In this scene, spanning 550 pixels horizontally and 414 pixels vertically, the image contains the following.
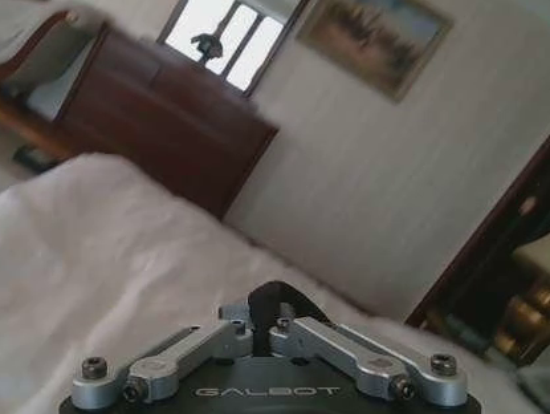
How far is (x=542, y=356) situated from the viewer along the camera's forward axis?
2577 mm

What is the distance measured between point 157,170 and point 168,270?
1994mm

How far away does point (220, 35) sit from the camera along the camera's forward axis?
324.0 centimetres

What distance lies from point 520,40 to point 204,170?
2.139 meters

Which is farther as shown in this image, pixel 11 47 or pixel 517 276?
pixel 517 276

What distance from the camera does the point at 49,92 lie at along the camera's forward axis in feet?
10.343

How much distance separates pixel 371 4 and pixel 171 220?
8.107ft

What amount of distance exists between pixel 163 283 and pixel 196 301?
0.244 feet

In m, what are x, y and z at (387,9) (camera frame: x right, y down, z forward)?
(0.692, -1.223, 3.280)

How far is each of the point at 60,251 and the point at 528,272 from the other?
3122 millimetres

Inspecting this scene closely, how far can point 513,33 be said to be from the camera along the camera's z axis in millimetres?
3374

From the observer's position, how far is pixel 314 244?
3644 millimetres

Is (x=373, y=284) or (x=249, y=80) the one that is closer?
(x=249, y=80)

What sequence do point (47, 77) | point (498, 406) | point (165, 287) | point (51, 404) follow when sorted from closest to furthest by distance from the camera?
point (51, 404) → point (165, 287) → point (498, 406) → point (47, 77)

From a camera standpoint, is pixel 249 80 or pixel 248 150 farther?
pixel 249 80

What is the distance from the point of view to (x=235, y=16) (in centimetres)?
321.5

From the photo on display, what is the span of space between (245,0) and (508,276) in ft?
7.738

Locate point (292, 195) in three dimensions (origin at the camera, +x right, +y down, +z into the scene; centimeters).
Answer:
(10.8, -7.9, 355.1)

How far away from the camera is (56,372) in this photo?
0.638 metres

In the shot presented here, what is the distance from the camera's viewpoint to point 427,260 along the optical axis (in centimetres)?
371.2

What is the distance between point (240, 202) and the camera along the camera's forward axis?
3.539 metres

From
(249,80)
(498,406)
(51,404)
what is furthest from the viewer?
(249,80)

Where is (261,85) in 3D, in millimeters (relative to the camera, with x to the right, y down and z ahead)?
(-90, -783, 3356)
